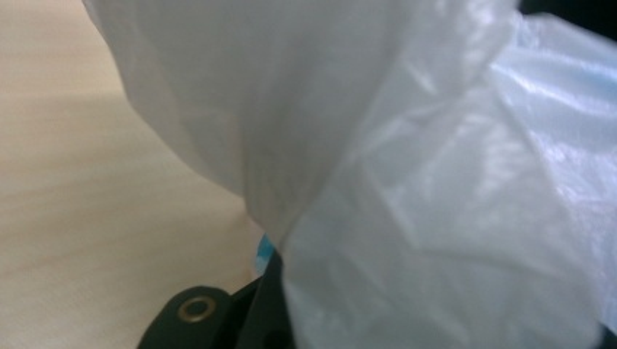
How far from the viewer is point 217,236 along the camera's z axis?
164mm

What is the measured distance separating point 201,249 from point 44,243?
0.212 ft

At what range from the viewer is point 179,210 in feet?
0.543

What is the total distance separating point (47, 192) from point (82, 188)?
1.4cm

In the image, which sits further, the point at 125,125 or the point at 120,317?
the point at 125,125

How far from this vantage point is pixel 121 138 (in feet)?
0.592

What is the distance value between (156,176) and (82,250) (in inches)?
2.00

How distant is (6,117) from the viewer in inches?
6.47

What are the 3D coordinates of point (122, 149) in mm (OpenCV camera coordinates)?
(-105, -15, 177)

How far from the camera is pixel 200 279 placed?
0.147m

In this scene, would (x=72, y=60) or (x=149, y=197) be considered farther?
(x=72, y=60)

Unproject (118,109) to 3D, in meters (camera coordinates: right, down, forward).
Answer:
(-0.117, -0.040, 0.194)

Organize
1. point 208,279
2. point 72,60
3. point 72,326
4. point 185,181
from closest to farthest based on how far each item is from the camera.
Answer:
point 72,326, point 208,279, point 185,181, point 72,60

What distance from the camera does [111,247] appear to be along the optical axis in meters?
0.142

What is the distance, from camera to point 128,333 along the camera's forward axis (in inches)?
4.91

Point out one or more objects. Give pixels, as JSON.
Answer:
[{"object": "bag", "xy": [408, 167]}]

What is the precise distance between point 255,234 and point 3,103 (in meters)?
0.152

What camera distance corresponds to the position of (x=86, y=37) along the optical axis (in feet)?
0.739
